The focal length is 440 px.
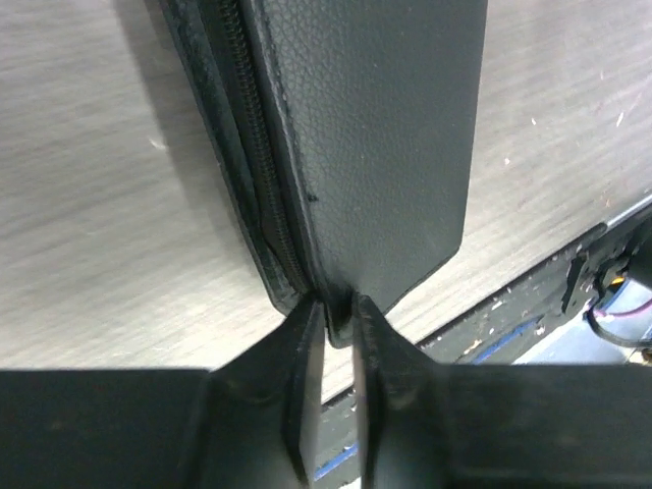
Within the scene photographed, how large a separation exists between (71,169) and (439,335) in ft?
0.78

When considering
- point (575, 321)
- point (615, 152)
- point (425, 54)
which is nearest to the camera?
point (425, 54)

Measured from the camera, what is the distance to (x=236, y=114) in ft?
0.39

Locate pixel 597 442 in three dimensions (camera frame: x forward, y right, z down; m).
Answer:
(0.030, 0.019, 0.014)

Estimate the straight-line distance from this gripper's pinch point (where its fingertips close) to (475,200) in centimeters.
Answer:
12.1

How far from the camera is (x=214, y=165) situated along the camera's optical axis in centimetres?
14.1

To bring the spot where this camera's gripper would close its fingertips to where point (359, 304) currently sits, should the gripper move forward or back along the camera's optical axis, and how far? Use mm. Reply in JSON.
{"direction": "back", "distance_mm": 23}

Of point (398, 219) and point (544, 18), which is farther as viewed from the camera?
point (544, 18)

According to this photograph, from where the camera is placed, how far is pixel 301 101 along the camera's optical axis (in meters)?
0.11

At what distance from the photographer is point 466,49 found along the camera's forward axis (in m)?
0.14

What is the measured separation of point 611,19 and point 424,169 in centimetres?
15.4

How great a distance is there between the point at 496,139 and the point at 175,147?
0.16 metres

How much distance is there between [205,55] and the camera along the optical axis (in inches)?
4.43

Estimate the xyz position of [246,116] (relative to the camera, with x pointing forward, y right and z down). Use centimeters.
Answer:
(11.4, -2.1, -3.3)

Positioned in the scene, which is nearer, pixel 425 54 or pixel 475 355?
pixel 425 54

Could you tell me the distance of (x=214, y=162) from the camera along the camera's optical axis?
0.462 feet

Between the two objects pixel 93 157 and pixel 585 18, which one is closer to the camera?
pixel 93 157

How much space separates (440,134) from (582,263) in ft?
0.87

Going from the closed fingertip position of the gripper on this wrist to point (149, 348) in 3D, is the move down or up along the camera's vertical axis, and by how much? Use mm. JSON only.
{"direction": "down", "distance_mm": 20}

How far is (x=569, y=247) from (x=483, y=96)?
200mm

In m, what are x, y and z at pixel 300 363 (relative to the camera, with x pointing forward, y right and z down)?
(0.084, -0.005, 0.023)

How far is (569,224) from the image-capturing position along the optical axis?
31.7cm

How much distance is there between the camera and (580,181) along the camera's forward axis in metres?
0.29

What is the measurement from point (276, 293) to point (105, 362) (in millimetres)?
64

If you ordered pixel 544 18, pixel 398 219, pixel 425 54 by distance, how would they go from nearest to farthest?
pixel 425 54, pixel 398 219, pixel 544 18

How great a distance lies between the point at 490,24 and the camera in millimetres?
175

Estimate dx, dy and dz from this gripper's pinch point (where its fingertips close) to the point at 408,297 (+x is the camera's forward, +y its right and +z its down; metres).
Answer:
(0.096, 0.043, 0.011)
